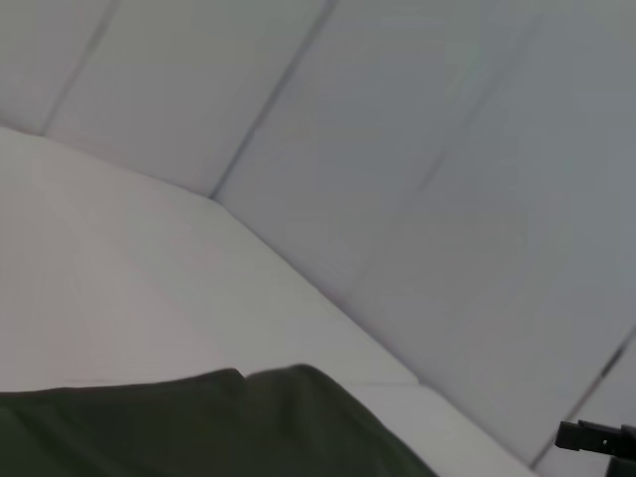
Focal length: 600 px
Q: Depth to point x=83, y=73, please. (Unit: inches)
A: 36.8
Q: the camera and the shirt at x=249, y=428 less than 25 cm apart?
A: No.
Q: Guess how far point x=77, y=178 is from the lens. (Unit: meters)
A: 0.857
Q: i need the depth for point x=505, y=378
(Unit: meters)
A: 0.876
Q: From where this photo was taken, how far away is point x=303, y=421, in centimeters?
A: 56.1
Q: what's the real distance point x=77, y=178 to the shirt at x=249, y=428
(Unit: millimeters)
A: 514
